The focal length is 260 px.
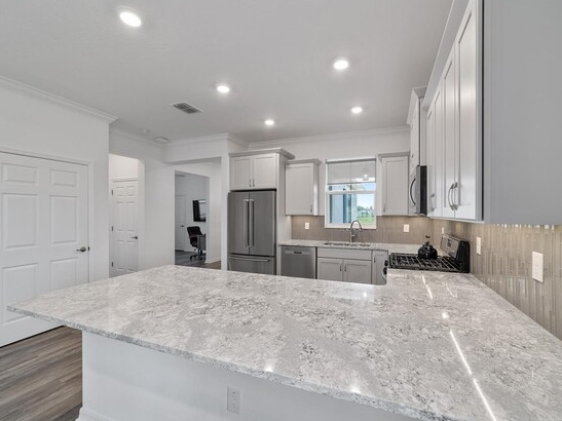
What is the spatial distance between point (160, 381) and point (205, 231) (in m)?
6.62

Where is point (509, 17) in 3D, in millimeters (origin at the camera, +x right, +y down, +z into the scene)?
(753, -634, 810)

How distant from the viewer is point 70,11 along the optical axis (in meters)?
1.81

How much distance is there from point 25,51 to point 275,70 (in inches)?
82.9

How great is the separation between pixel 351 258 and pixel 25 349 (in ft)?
12.6

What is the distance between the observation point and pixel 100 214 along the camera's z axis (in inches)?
146

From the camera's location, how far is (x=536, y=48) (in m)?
0.79

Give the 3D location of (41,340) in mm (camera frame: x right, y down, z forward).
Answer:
(-2637, 1440, 2998)

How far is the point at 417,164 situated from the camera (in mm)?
2256

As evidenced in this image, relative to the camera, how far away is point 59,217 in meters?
3.27

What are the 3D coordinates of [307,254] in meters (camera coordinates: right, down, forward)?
(0.42, 0.66, 3.91)

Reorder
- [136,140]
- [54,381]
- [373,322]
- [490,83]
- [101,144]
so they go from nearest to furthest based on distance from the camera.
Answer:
[490,83]
[373,322]
[54,381]
[101,144]
[136,140]

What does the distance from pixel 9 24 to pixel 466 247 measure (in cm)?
393

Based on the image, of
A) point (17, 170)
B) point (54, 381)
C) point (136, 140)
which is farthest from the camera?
point (136, 140)

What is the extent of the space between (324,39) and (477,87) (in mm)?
1442

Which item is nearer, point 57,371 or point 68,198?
point 57,371

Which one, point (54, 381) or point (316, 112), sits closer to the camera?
point (54, 381)

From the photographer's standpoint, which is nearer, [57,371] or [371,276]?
[57,371]

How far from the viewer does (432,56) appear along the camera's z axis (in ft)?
6.89

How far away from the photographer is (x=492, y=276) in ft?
5.30

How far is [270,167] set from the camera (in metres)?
4.13

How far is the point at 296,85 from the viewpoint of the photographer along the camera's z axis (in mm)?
2689

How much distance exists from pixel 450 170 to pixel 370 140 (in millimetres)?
3115
